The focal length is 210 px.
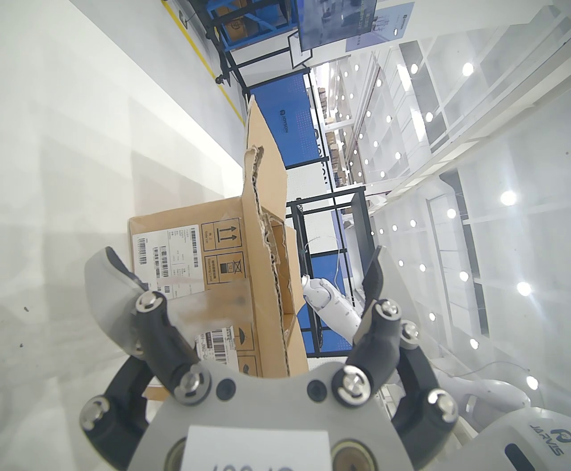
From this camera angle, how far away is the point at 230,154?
261.1 centimetres

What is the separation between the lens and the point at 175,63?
5.310 feet

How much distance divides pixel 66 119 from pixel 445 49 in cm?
543.5

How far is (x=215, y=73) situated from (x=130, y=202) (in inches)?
113.44

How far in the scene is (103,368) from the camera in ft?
0.666

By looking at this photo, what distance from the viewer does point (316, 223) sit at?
10.377 feet

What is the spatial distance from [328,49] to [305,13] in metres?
0.998

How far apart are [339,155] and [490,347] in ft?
16.422

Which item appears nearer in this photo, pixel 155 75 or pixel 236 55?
pixel 155 75

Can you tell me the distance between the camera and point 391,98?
446.6 cm

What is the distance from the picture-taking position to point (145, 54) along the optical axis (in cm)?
127.9

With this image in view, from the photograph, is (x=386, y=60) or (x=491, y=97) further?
(x=386, y=60)

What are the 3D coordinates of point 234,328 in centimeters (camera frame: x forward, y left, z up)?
(23.2, 4.2, -9.7)

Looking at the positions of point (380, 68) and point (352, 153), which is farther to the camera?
point (352, 153)

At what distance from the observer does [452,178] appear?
417.2cm

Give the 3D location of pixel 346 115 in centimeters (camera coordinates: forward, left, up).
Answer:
(489.6, -171.4, 289.9)

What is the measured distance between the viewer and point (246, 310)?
0.228 meters

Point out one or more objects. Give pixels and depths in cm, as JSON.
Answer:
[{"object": "box", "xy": [214, 277], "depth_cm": 23.8}]
